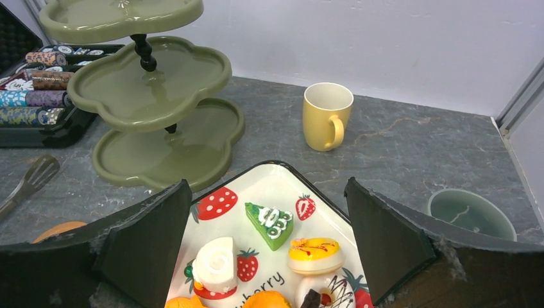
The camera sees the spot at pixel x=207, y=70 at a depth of 44.5 cm.
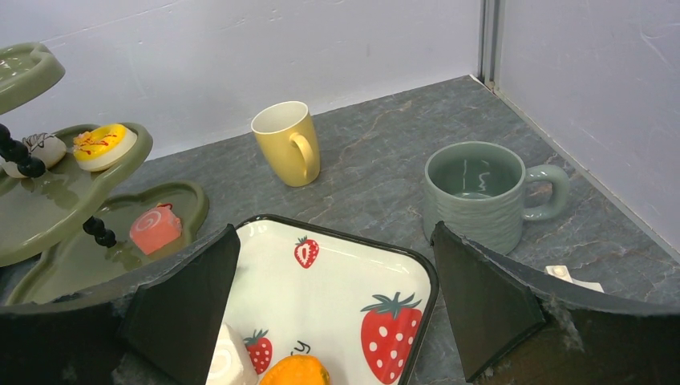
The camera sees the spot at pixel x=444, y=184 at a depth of 36.9 cm.
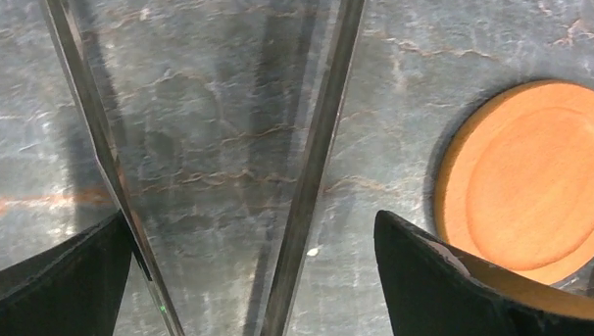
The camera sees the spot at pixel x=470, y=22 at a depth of 16.6 cm.
